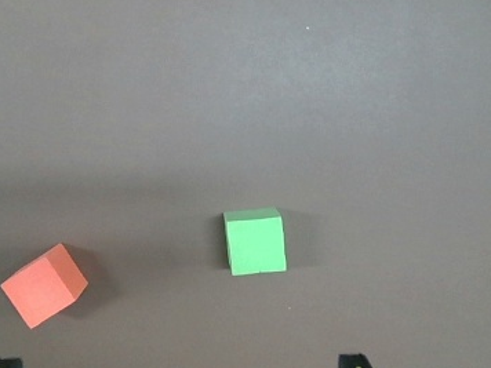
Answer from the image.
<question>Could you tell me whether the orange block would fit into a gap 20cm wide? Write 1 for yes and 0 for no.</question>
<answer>1</answer>
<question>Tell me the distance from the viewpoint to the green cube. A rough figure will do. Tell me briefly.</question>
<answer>57cm, roughly.</answer>
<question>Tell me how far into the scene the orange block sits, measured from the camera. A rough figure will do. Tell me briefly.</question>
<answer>About 58cm from the camera.</answer>
